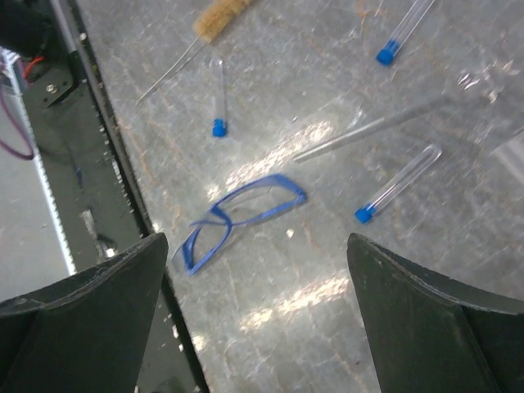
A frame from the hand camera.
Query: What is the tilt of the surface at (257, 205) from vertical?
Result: 89°
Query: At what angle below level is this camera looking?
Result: 69°
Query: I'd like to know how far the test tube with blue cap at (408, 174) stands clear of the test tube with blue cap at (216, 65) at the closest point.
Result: 6.1 in
